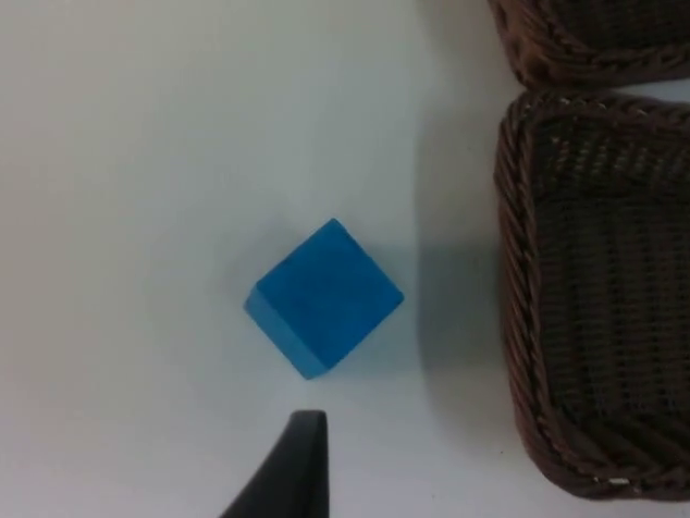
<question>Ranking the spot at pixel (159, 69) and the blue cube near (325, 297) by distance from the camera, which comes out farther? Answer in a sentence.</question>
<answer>Of the spot at pixel (159, 69) and the blue cube near (325, 297), the one with the larger depth is the spot at pixel (159, 69).</answer>
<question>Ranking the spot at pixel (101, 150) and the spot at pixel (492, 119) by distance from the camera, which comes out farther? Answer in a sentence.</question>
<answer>Of the spot at pixel (101, 150) and the spot at pixel (492, 119), the one with the larger depth is the spot at pixel (492, 119).</answer>
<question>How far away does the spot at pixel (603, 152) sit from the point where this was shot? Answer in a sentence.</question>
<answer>The camera sees the spot at pixel (603, 152) at a depth of 14.3 in.</answer>
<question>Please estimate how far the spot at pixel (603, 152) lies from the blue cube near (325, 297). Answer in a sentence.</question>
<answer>The Euclidean distance from the spot at pixel (603, 152) to the blue cube near (325, 297) measures 7.1 in.</answer>
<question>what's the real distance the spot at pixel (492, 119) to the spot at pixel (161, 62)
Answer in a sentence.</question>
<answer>The spot at pixel (161, 62) lies at a distance from the spot at pixel (492, 119) of about 7.5 in.</answer>
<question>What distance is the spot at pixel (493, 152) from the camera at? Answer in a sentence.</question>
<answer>The camera sees the spot at pixel (493, 152) at a depth of 15.4 in.</answer>
